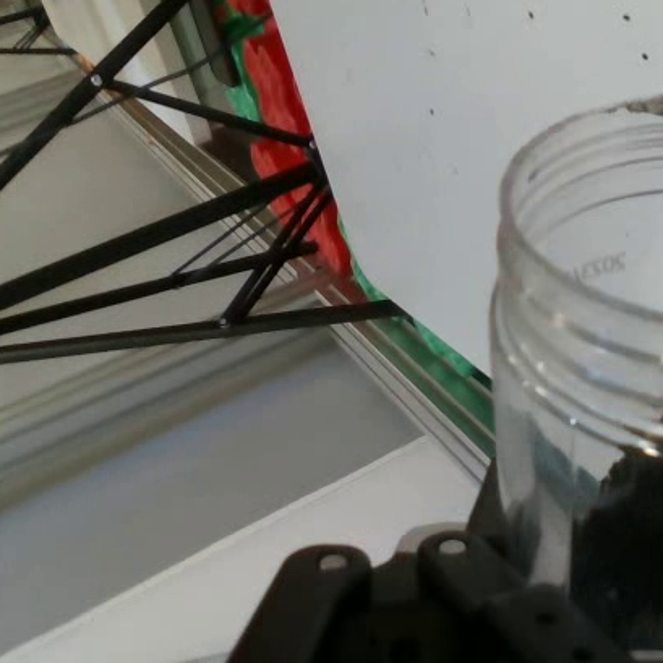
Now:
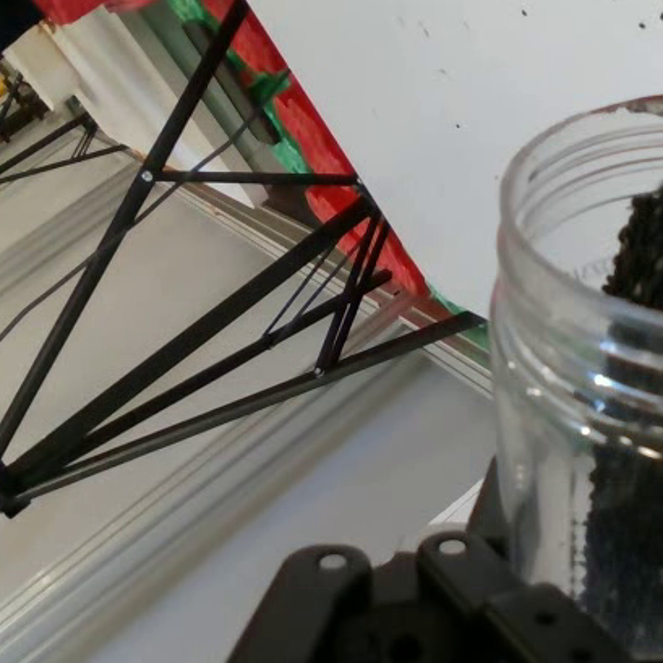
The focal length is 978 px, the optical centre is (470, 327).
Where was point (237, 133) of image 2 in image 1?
[196, 65]
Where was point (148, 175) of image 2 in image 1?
[97, 80]
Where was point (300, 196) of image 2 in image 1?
[244, 146]
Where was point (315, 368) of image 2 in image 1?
[220, 319]
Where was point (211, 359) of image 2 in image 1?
[113, 283]
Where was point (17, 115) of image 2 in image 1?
out of view
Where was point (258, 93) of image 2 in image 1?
[229, 31]
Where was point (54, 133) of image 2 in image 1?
[1, 19]
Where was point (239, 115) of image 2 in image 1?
[202, 48]
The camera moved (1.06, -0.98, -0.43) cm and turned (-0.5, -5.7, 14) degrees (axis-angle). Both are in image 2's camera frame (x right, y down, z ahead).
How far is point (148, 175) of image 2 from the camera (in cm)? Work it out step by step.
Match in image 1: (97, 80)
Lens distortion: small
Corrected for the turn = (97, 80) rotated by (0.5, 5.7, -14) degrees = (156, 163)
Disparity in y = 163 − 175 = -12 px
Pixels from centre = 163 − 327 = -164 px
Depth = (focal length × move down − pixels from centre × move ahead) / disparity = (978 × (-0.98) − (-164) × (-0.43)) / (-12) = (-958.44 − 70.52) / (-12) = -1028.96 / (-12) = 85.7 cm
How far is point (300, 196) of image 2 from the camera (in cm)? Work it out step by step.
Match in image 1: (244, 146)
Lens distortion: small
Corrected for the turn = (244, 146) rotated by (0.5, 5.7, -14) degrees = (306, 188)
Disparity in y = 188 − 196 = -8 px, too small to triangulate
Depth ≈ 154.0 cm
